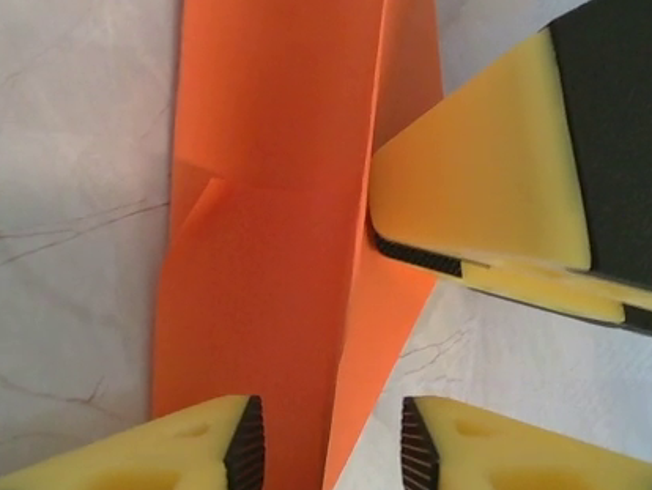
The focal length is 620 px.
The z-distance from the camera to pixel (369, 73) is 0.120 m.
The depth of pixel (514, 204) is 0.089 m.
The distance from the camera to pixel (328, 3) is 0.124 m.
